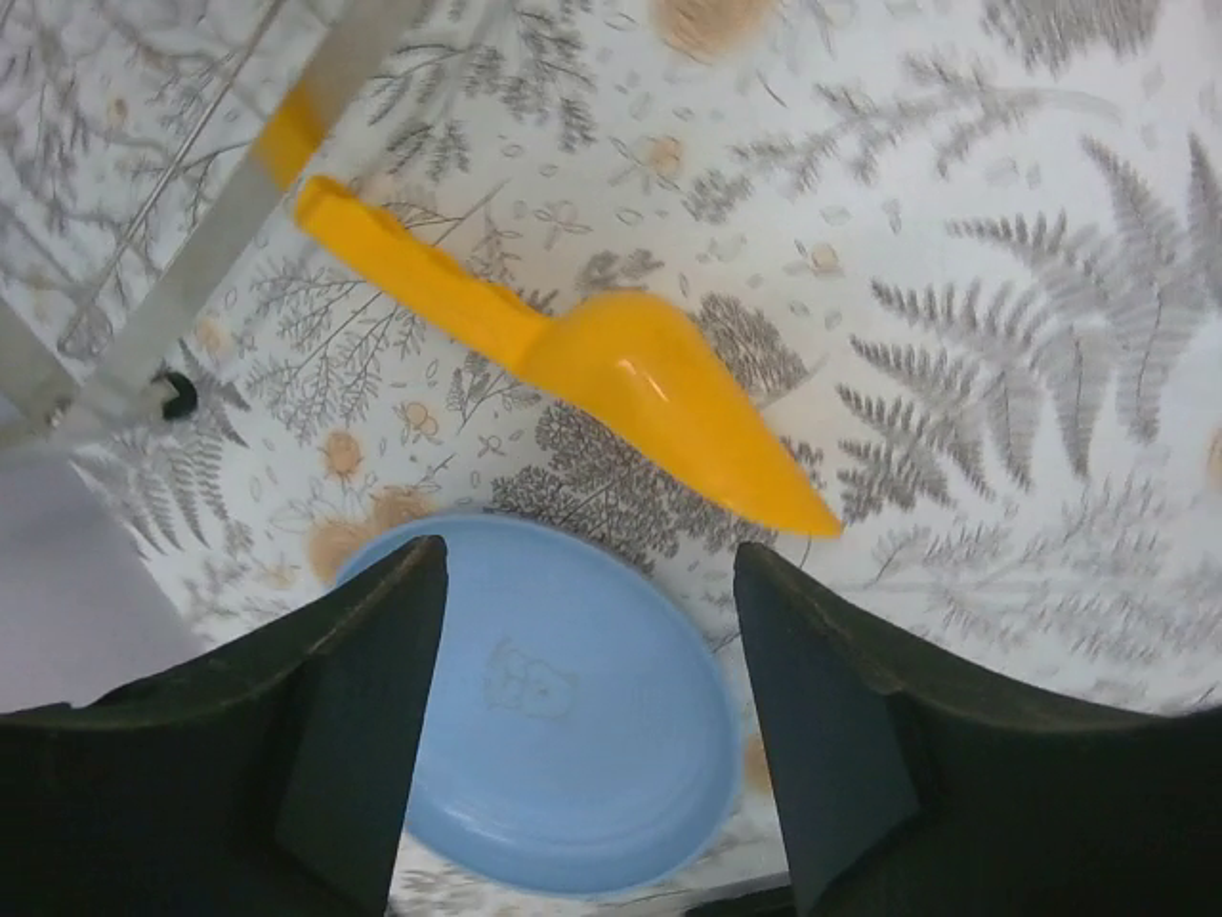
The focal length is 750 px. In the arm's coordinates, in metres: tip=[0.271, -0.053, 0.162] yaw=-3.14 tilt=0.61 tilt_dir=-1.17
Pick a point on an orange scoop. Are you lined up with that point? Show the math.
Orange scoop: at (631, 381)
Where the gripper would land if lowered straight down: (671, 431)
Error right in the picture ~ -0.013 m
Error up in the picture ~ 0.016 m
Picture right, in the arm's axes = (cos(yaw), sin(yaw)) = (cos(-3.14), sin(-3.14)) = (-1.000, -0.002)
Picture up, in the arm's axes = (-sin(yaw), cos(yaw)) = (0.002, -1.000)
Move = error right * picture right + error up * picture up = -0.013 * (-1.000, -0.002) + 0.016 * (0.002, -1.000) = (0.013, -0.016) m
Target = tip + move = (0.271, -0.053) + (0.013, -0.016) = (0.284, -0.069) m
Distance to move = sqrt(0.013**2 + (-0.016)**2) = 0.021 m
Lined up (within 0.02 m)? 0.021 >= 0.02, so no
